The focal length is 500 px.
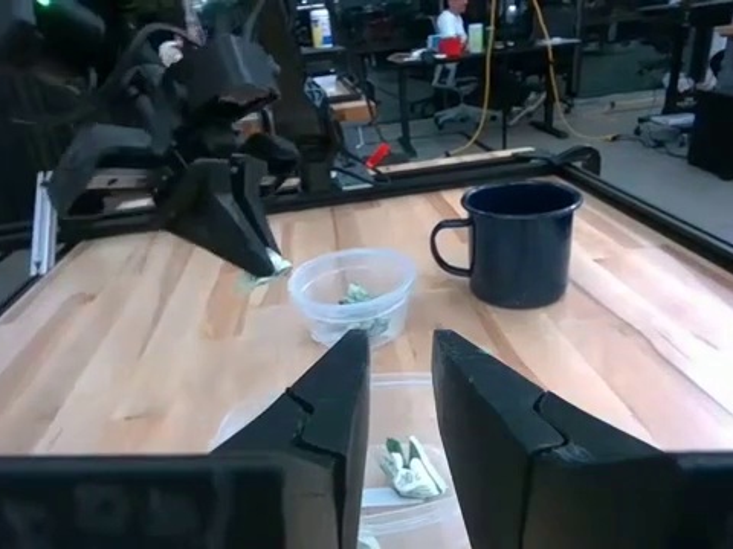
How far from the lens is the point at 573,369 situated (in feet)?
1.176

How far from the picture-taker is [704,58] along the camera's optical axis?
348.3 cm

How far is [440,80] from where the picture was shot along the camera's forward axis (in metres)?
3.654

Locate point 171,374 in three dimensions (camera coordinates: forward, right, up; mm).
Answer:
(406, -160, -82)

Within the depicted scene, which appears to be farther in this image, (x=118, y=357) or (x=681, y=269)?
(x=681, y=269)

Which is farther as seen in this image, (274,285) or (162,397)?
(274,285)

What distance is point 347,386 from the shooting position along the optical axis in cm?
7.7

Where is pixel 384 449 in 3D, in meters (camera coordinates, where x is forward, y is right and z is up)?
(0.310, 0.011, -0.109)

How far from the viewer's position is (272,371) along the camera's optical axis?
39.6cm

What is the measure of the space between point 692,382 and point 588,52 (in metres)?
4.591

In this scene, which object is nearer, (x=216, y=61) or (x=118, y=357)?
(x=216, y=61)

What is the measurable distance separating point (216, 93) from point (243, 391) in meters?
0.213

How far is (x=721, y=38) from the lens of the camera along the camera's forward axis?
3326 mm

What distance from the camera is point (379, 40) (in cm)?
376.7

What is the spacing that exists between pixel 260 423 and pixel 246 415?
12.03 inches

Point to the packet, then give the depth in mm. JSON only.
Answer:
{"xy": [278, 266], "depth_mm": 313}

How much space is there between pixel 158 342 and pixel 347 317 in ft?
0.632

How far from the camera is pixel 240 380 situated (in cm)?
39.0
